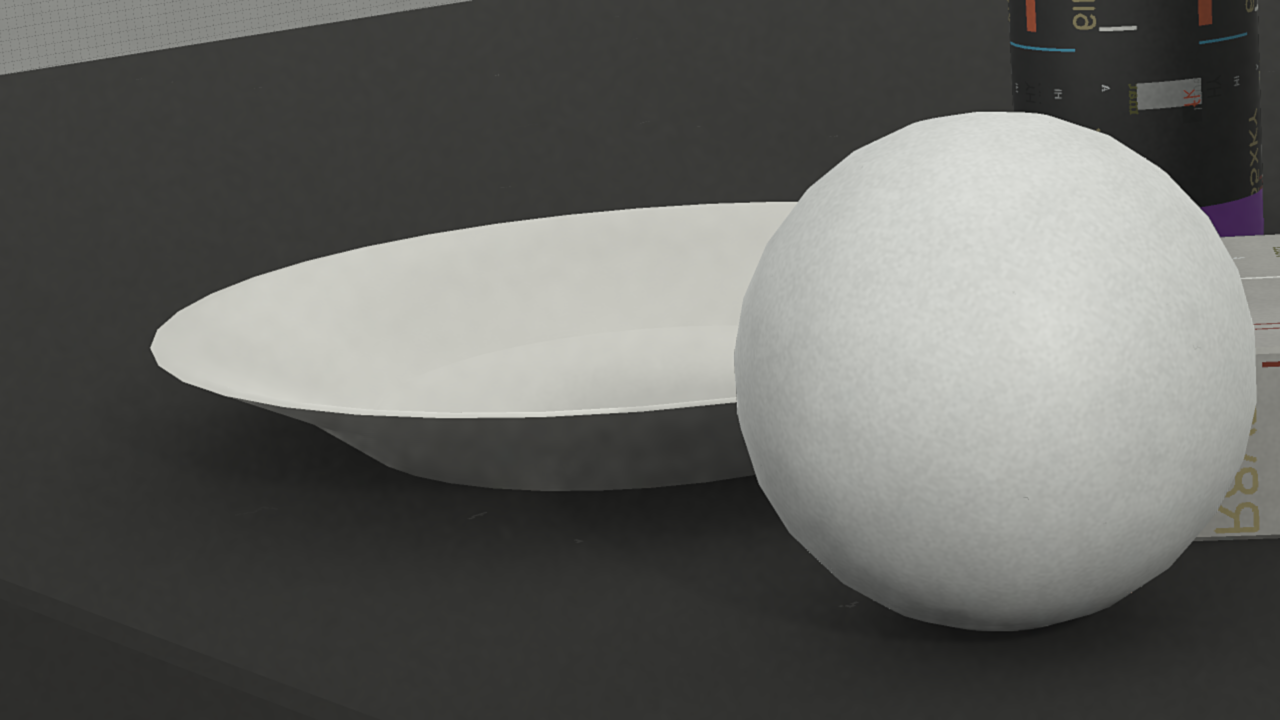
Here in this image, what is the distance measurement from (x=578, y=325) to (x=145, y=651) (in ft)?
0.551

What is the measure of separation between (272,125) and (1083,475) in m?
0.600

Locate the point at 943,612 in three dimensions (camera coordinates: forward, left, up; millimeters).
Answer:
(341, -38, -31)

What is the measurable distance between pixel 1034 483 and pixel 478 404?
17.5cm

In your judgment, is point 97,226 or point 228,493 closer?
point 228,493

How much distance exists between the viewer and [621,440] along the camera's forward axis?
16.34 inches

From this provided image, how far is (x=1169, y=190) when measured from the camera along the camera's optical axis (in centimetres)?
33.9

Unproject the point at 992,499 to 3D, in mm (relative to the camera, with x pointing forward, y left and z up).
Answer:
(324, -42, -16)

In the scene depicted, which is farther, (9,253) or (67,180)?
(67,180)

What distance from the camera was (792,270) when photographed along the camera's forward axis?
0.338m

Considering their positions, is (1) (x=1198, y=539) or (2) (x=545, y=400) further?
(2) (x=545, y=400)

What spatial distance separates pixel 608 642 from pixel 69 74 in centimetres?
77.1

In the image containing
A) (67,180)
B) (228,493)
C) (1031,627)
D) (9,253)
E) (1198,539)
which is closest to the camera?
(1031,627)

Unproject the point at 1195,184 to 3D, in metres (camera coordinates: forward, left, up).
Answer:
(0.547, -0.111, 0.035)

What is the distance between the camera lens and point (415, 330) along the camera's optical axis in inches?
20.53

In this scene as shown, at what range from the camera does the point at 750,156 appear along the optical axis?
75.2 cm

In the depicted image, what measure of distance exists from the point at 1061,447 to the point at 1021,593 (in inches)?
0.88

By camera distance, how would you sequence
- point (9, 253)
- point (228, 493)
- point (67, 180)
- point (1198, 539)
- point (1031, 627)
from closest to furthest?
point (1031, 627), point (1198, 539), point (228, 493), point (9, 253), point (67, 180)

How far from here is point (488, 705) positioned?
344 mm

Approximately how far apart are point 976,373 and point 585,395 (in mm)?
168

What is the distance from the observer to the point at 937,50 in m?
0.945

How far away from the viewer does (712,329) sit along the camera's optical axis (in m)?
0.525

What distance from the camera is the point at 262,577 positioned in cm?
40.5
